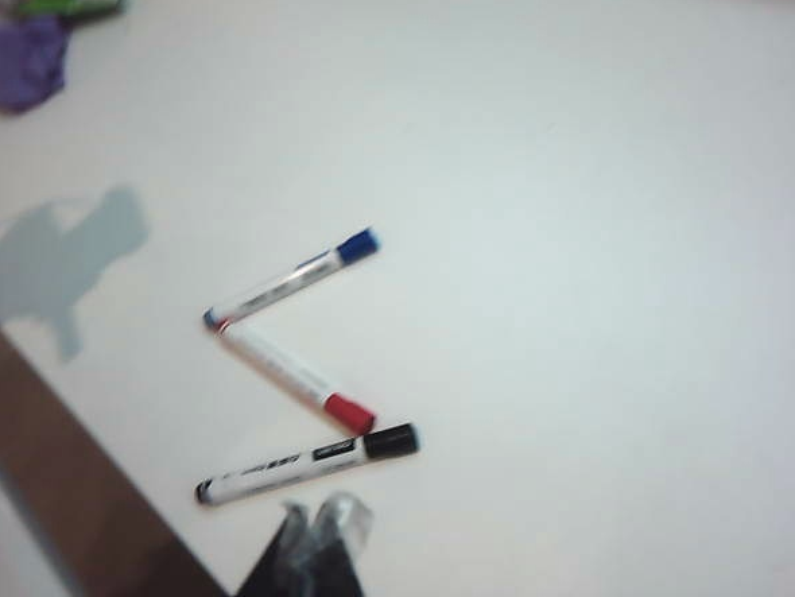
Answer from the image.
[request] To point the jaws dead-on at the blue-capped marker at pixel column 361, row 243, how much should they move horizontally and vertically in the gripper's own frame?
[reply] 0.5cm to the left, then 14.0cm down
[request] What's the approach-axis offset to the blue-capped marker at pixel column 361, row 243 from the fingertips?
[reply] 33.9cm
